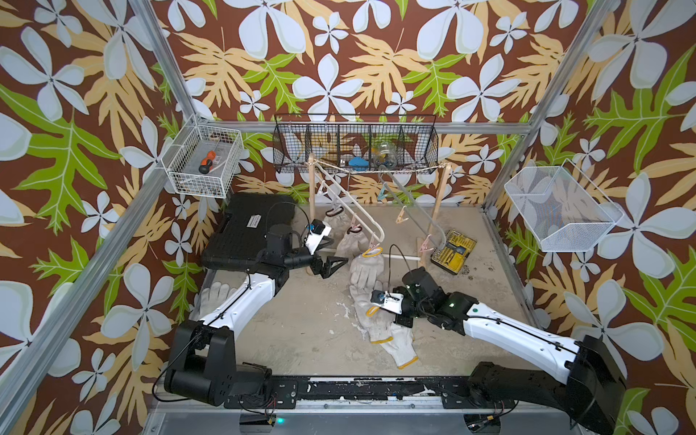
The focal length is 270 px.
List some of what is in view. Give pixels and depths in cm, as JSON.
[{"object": "black plastic tool case", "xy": [244, 228], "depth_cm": 105.5}, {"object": "white wire basket", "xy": [204, 159], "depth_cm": 81.7}, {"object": "orange black screwdriver", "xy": [207, 164], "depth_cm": 81.2}, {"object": "white mesh basket", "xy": [550, 200], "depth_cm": 88.7}]
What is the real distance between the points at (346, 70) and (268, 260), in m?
0.626
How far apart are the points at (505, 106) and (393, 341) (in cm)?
87.7
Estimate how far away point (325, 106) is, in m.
0.912
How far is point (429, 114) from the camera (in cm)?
93.1
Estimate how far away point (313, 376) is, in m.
0.802
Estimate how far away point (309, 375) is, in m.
0.800
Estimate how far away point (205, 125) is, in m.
0.922
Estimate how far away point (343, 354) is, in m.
0.831
